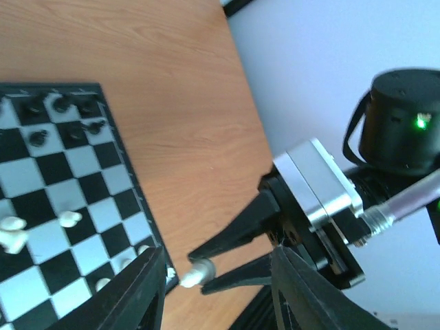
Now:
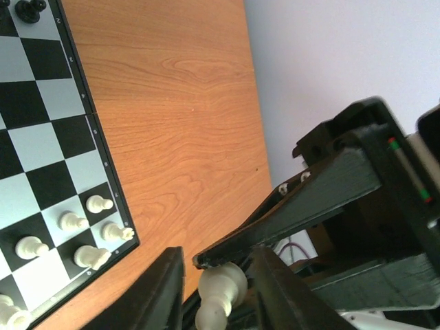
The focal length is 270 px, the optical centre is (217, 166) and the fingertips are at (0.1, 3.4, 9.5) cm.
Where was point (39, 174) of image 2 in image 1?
[107, 234]
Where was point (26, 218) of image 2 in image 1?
[101, 266]
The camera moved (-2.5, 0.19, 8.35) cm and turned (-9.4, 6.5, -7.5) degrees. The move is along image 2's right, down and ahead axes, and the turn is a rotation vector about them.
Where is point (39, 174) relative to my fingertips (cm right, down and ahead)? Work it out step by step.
Match in image 1: (107, 234)
Lens distortion: small
Corrected for the turn = (107, 234) rotated by (9.4, -6.5, 7.5) degrees = (67, 174)
Parallax in x = 67 − 39 = 28 px
Pixels from centre = 67 − 217 = -150 px
Depth = (focal length × move right − pixels from centre × move ahead) ÷ parallax = (270 × (-2.5) − (-150) × 8.35) ÷ 28 = (-675 − (-1252.5)) ÷ 28 = 577.5 ÷ 28 = 20.6 cm
Right of the camera ≈ -13.8 cm
Down from the camera ≈ 0.6 cm
Offset = (right, down, depth) − fingertips = (-13.8, 0.6, 20.6) − (0.1, 3.4, 9.5) = (-13.9, -2.8, 11.1) cm
Would closing now pinch that exact spot? no
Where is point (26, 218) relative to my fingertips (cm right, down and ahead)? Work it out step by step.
Match in image 1: (101, 266)
Lens distortion: small
Corrected for the turn = (101, 266) rotated by (9.4, -6.5, 7.5) degrees = (59, 205)
Parallax in x = 59 − 26 = 33 px
Pixels from centre = 59 − 217 = -158 px
Depth = (focal length × move right − pixels from centre × move ahead) ÷ parallax = (270 × (-2.5) − (-158) × 8.35) ÷ 33 = (-675 − (-1319.3)) ÷ 33 = 644.3 ÷ 33 = 19.5 cm
Right of the camera ≈ -14.0 cm
Down from the camera ≈ 3.8 cm
Offset = (right, down, depth) − fingertips = (-14.0, 3.8, 19.5) − (0.1, 3.4, 9.5) = (-14.1, 0.4, 10.0) cm
Would closing now pinch that exact spot? no
